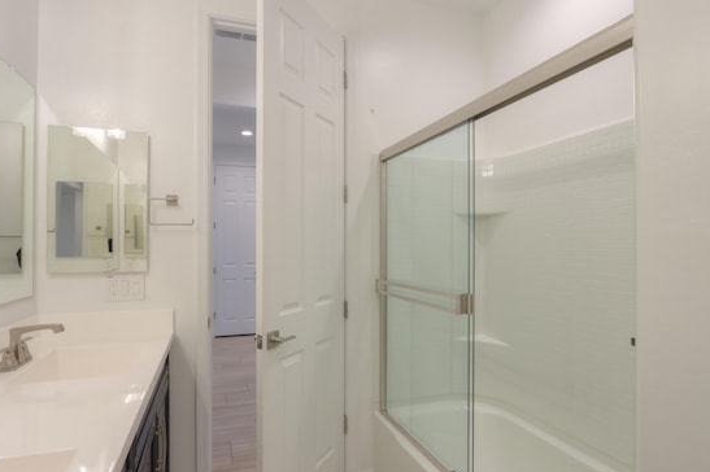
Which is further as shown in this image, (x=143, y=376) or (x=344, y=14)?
(x=344, y=14)

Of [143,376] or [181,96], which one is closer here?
[143,376]

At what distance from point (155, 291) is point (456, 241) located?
1448 millimetres

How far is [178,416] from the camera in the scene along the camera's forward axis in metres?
1.88

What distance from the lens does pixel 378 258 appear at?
2.21 m

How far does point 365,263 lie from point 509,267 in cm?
82

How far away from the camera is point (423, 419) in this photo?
6.07ft

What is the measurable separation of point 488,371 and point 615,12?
1.87m

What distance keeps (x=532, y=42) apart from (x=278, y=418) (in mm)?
2310

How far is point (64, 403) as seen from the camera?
1.02 meters

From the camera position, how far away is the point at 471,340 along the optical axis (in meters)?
1.61

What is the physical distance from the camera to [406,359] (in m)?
2.03

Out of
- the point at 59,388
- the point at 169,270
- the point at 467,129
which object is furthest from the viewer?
the point at 169,270

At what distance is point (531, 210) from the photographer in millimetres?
2083

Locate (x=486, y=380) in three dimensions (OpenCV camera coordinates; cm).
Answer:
(73, 81, 213)

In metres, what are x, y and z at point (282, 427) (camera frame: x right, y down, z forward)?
(-0.30, 0.81, 1.61)

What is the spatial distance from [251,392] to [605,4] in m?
3.60

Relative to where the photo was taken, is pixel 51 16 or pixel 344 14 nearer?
pixel 51 16

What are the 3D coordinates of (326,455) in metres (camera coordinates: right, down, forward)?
(-0.14, 1.12, 1.95)

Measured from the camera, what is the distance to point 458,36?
8.00 ft

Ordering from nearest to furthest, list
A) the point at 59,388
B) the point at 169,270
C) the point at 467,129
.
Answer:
1. the point at 59,388
2. the point at 467,129
3. the point at 169,270

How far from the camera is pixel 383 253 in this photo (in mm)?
2184

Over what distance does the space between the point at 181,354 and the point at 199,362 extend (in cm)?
10
